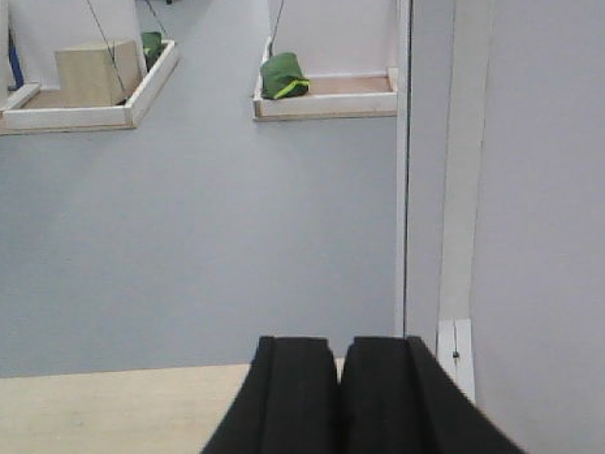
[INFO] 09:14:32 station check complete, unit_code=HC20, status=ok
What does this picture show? It shows a dark gripper over a pale wooden surface, with a wide grey area beyond it and white-edged wooden frames holding a box and a green bundle.
Is distance camera to the white frame post at column 445, row 128 smaller than 900 mm? yep
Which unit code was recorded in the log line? The recorded unit code is HC20.
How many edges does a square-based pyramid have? Eight edges
camera to the spot at pixel column 558, row 145 distance pls Somewhere near 494 mm.
Estimate the real-world distance between the spot at pixel column 558, row 145 and the white frame post at column 445, row 128. roughly 89 mm
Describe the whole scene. A plain grey surface fills much of the view, with white-edged wooden trays or frames along the top. A light brown box sits at the upper left, and a dark green bundle with a yellow streak lies near the top middle. A pale panel and post stand on the right, and the dark fingers of a gripper reach in from the bottom over a light wooden surface.
Camera-to-spot at pixel column 145, row 376 range? The depth is 1467 mm.
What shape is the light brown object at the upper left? Like a rectangular box
